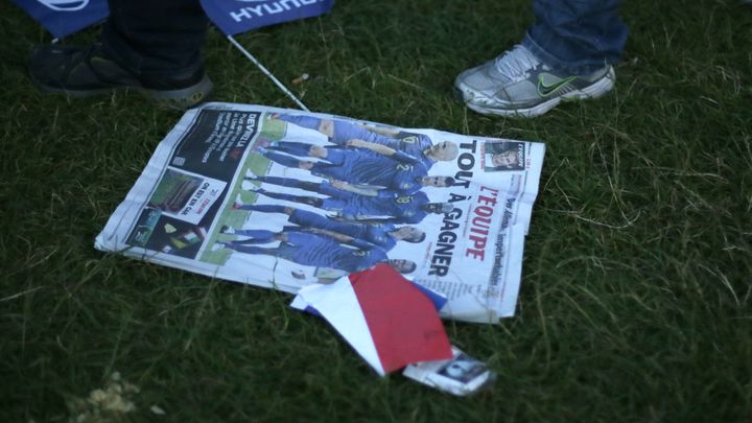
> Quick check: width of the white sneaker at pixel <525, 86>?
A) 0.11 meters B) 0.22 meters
A)
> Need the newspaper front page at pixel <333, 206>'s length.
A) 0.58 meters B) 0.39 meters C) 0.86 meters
A)
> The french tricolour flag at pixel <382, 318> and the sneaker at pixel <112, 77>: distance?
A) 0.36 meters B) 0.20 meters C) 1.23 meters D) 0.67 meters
D)
